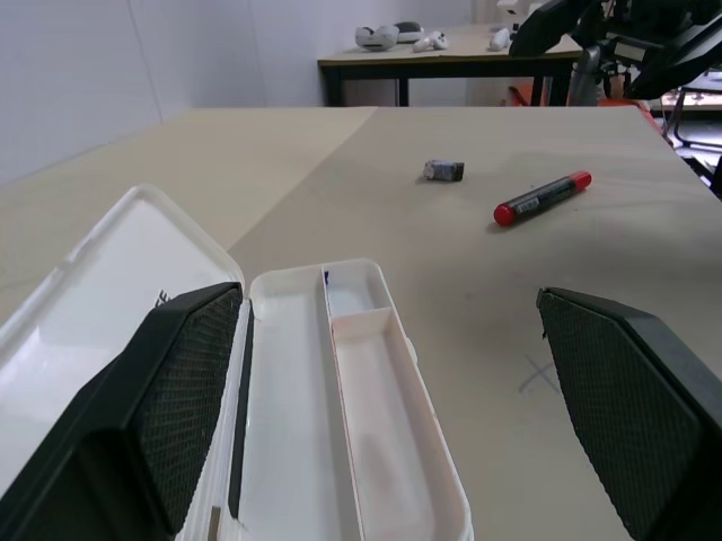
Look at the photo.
How big is the depth gap between the red marker near column 542, row 197 and the surface at column 651, row 389? Measure in cm. 29.4 cm
Along the viewing direction, how far away is the surface at column 275, row 274? Measure in cm. 28.9 cm
please estimate depth for the surface at column 528, row 244
Measure in cm. 32.9 cm
